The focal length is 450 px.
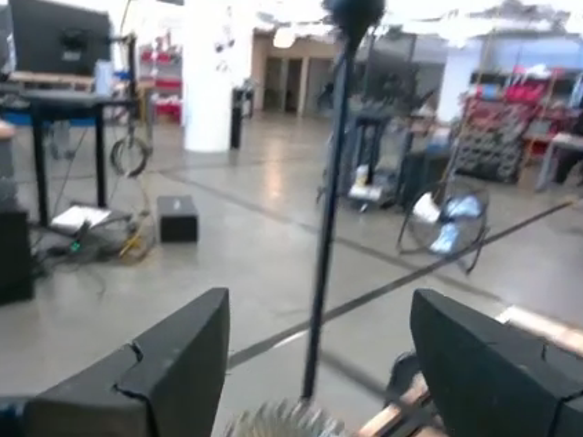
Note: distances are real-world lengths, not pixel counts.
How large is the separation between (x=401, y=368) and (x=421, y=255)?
115.86 inches

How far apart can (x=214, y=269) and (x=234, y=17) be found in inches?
168.37

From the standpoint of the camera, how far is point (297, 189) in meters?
4.84

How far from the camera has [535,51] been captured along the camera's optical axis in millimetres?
5702

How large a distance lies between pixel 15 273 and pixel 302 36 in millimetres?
5081

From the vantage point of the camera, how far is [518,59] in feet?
18.90

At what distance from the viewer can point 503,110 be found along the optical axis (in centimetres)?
583.8

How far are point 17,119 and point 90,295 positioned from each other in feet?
4.33

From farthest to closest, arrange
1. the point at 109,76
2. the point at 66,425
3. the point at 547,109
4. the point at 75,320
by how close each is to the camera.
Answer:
the point at 547,109 → the point at 109,76 → the point at 75,320 → the point at 66,425

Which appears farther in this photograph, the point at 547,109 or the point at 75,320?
the point at 547,109

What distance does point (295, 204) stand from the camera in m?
4.29

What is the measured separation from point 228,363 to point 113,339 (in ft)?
1.80

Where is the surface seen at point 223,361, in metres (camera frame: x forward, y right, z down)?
(0.098, -0.015, 0.032)

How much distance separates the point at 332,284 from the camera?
2782mm

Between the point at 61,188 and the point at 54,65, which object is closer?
the point at 54,65

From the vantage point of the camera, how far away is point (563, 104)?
5.70m

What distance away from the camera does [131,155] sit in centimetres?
311.5

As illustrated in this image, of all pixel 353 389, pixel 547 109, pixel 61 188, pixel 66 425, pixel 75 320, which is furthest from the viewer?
pixel 547 109

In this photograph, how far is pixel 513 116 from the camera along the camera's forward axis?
19.097ft

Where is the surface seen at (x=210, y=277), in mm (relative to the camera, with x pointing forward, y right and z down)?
(2708, -498, 362)

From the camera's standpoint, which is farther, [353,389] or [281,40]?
[281,40]

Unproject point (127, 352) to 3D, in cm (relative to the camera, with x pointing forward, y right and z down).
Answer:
(7.0, -2.6, 2.1)

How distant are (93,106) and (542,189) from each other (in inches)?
209.24
